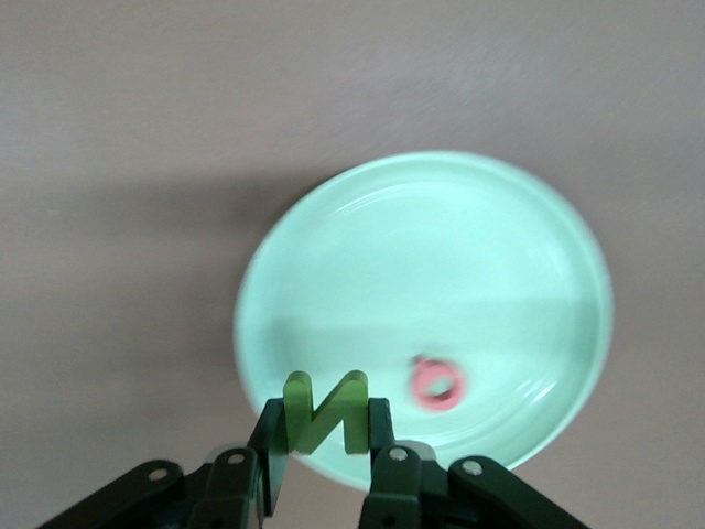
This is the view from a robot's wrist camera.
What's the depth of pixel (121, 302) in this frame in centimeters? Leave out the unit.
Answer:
24.7
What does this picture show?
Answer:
A black gripper holds a green piece shaped like the letter N over a pale green round plate with a small pink ring-shaped object on it, all above a plain greyish surface.
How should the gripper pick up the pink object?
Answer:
Close the jaws gently on opposite outer sides of the ring, without pressing down hard on what lies beneath it.
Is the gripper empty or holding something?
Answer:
It is holding something between its jaws.
